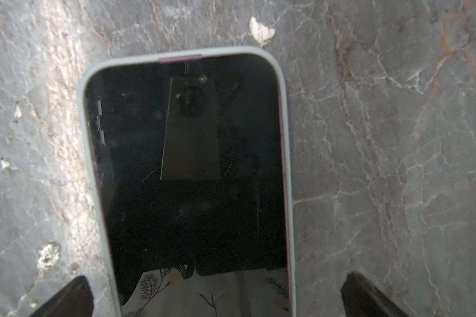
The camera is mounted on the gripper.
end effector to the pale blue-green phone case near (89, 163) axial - 1 inch
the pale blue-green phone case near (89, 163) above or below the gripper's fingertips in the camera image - Above
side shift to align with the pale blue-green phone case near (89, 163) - Left: 2 inches
